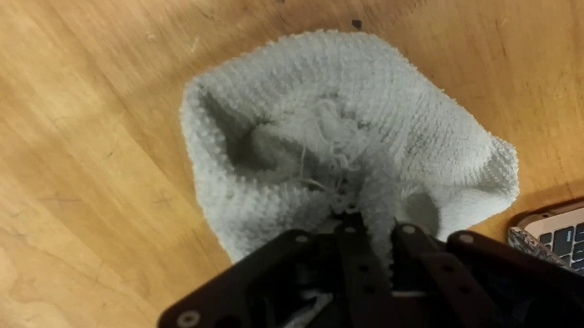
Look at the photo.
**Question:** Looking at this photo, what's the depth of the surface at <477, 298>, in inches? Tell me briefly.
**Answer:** The depth of the surface at <477, 298> is 3.3 in.

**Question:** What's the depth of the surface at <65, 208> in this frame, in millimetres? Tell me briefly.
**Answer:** The surface at <65, 208> has a depth from the camera of 237 mm.

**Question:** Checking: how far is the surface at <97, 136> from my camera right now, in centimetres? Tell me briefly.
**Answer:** The range from the camera to the surface at <97, 136> is 22.1 cm.

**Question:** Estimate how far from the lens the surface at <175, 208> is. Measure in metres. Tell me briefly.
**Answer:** The z-distance from the camera to the surface at <175, 208> is 0.246 m.

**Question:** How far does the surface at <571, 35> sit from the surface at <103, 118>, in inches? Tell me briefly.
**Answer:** The Euclidean distance from the surface at <103, 118> to the surface at <571, 35> measures 12.1 in.

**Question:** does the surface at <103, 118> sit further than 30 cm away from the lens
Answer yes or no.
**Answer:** No

